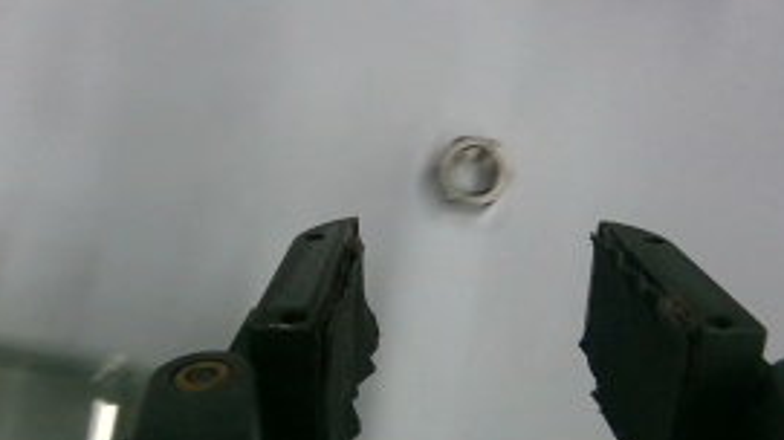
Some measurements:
| the small silver nut at x=473, y=169 width estimate | 2 centimeters |
